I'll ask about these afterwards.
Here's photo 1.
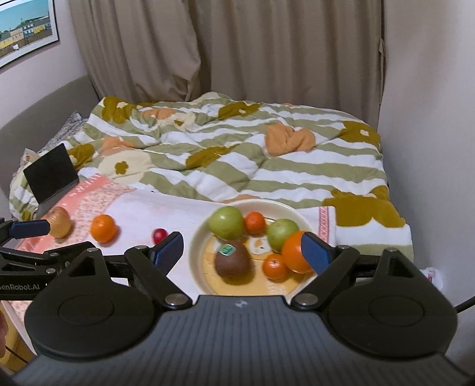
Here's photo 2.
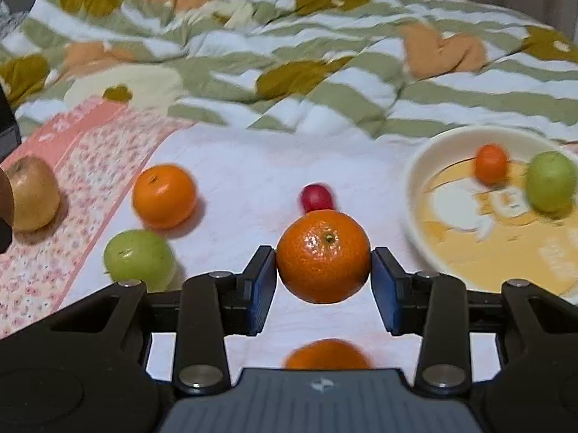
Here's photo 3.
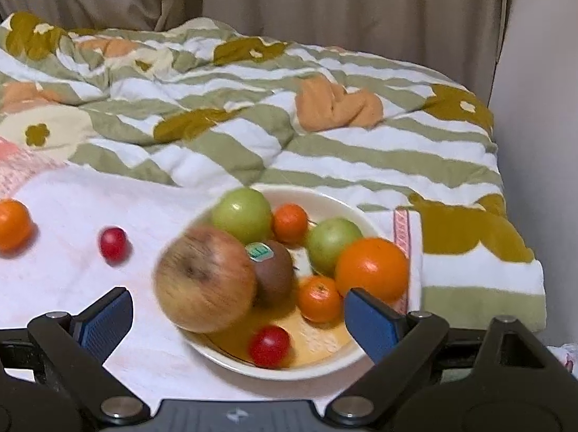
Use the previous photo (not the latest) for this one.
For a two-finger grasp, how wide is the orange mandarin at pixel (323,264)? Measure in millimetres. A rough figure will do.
32
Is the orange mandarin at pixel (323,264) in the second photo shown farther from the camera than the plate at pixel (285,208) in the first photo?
No.
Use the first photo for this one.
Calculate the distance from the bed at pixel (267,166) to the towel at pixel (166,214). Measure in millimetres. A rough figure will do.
493
